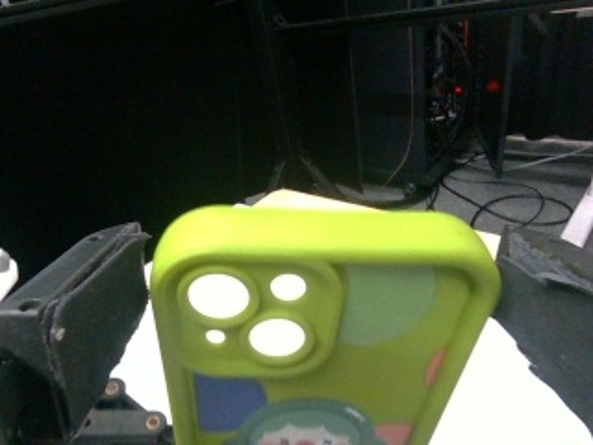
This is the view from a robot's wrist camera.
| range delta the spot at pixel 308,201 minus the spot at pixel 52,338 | 23.5 in |
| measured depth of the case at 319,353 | 3.6 in |
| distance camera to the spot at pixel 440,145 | 70.6 in |
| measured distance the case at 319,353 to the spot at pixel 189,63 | 50.9 in |
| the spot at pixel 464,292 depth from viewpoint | 3.4 in |
